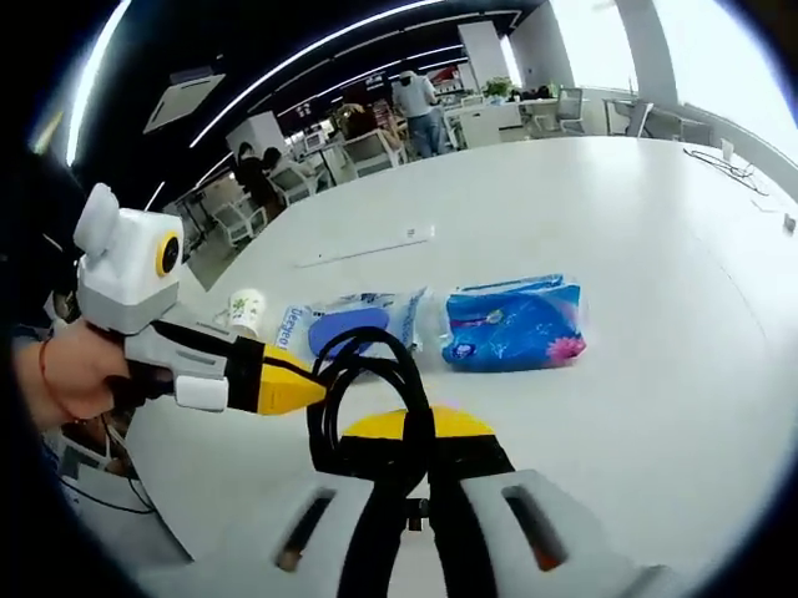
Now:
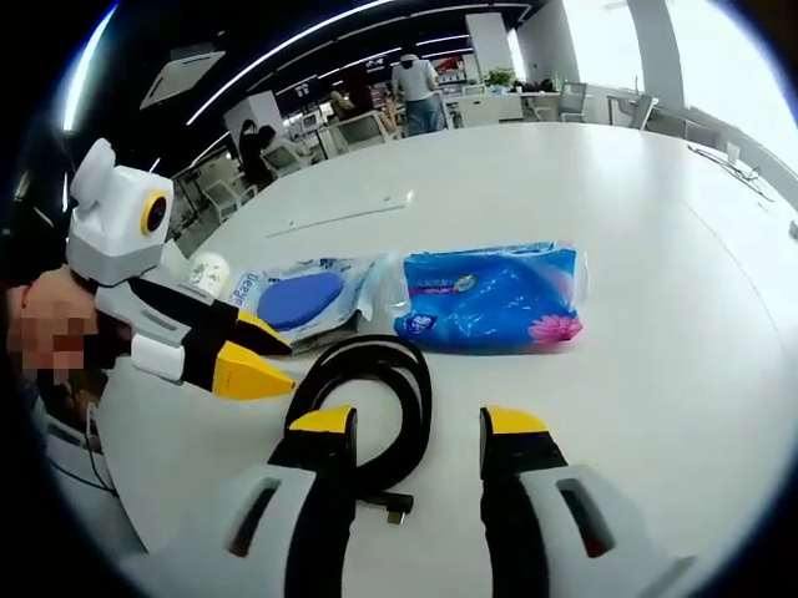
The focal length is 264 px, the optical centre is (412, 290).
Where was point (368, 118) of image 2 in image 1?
[372, 137]
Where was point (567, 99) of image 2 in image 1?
[565, 105]
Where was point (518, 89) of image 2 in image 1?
[515, 98]
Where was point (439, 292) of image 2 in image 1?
[475, 324]
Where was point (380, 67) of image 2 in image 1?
[380, 84]
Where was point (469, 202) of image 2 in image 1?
[487, 235]
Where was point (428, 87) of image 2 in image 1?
[427, 102]
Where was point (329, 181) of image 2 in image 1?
[346, 210]
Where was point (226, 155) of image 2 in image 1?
[229, 175]
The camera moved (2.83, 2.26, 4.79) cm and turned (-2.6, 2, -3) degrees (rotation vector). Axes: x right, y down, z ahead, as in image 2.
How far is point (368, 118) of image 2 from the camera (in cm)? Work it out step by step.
In image 1: (372, 137)
Lens distortion: too large to triangulate
Estimated depth ~ 200.6 cm
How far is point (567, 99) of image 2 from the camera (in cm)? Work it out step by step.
In image 1: (565, 105)
Lens distortion: too large to triangulate
Estimated depth ~ 183.9 cm
